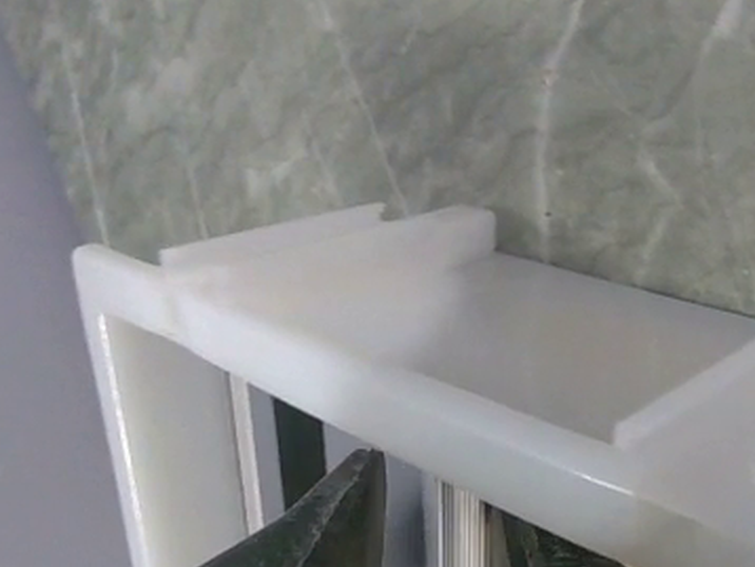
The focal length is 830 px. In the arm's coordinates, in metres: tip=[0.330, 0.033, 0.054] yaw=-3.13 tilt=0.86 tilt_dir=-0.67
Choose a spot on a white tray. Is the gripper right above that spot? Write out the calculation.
White tray: pixel (496, 344)
Going straight down, the gripper lands at: (609, 404)
Error right in the image: about 0.008 m (measured in the arm's xy plane; from this camera angle, the point appears left of the landing spot)
Error up in the image: about 0.027 m
Image right, in the arm's axes = (cos(yaw), sin(yaw)) = (cos(-3.13), sin(-3.13)) = (-1.000, -0.012)
Image up, in the arm's axes = (-sin(yaw), cos(yaw)) = (0.012, -1.000)
Move = error right * image right + error up * image up = 0.008 * (-1.000, -0.012) + 0.027 * (0.012, -1.000) = (-0.008, -0.027) m
Target = tip + move = (0.330, 0.033) + (-0.008, -0.027) = (0.322, 0.006) m
Length of the move = sqrt((-0.008)^2 + (-0.027)^2) = 0.028 m
Lined up (within 0.02 m)? 0.028 >= 0.02, so no
